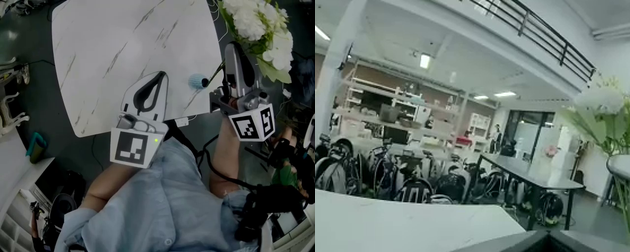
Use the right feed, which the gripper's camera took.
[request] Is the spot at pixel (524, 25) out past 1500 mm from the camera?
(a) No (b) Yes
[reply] (b)
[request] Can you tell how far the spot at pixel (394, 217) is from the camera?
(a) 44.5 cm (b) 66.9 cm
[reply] (a)
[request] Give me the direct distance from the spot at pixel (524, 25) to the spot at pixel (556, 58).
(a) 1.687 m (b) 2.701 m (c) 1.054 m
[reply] (c)
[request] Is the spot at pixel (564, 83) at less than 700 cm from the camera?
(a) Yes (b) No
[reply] (a)
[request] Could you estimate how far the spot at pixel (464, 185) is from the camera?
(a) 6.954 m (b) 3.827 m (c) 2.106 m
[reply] (c)
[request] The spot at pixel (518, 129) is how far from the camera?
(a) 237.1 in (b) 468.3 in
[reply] (a)
